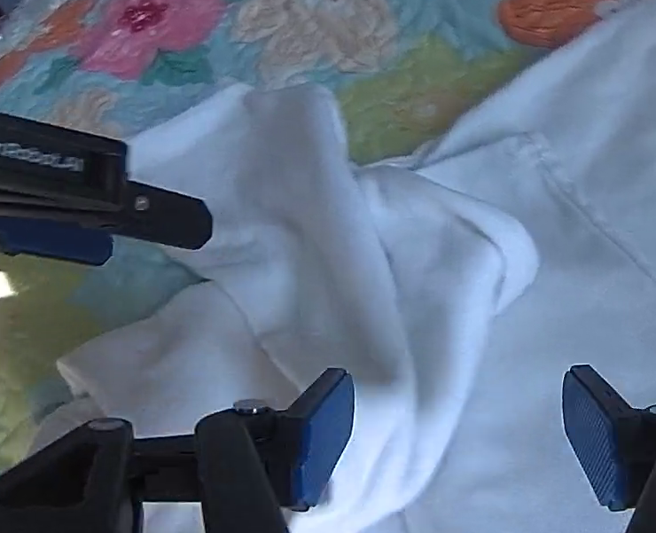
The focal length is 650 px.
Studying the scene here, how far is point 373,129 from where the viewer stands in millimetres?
366

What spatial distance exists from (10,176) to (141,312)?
0.537 feet

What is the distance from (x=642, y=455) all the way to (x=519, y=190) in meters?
0.204

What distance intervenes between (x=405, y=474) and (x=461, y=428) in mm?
25

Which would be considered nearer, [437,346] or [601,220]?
[437,346]

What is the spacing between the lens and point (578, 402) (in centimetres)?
11.6

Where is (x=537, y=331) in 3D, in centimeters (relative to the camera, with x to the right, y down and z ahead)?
(7.6, 2.4, 23.4)

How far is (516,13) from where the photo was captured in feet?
1.165

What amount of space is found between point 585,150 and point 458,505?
17.8 cm

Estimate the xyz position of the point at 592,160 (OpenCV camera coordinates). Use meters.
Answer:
(0.121, -0.049, 0.284)

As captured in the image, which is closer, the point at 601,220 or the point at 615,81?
the point at 601,220

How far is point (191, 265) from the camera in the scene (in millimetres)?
309

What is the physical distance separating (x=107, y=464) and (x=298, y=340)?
0.158 metres

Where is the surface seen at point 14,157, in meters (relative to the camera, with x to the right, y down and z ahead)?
(-0.086, -0.028, 0.164)

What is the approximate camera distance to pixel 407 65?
394 mm

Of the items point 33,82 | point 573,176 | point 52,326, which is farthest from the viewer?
point 33,82

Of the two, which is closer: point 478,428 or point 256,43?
point 478,428

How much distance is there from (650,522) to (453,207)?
186 mm

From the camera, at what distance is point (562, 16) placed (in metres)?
0.339

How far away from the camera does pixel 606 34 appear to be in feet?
1.024

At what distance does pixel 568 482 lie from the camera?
0.635 feet

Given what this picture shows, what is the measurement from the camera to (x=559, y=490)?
0.193 meters

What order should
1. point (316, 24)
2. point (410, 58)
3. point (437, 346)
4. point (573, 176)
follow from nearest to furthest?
point (437, 346)
point (573, 176)
point (410, 58)
point (316, 24)
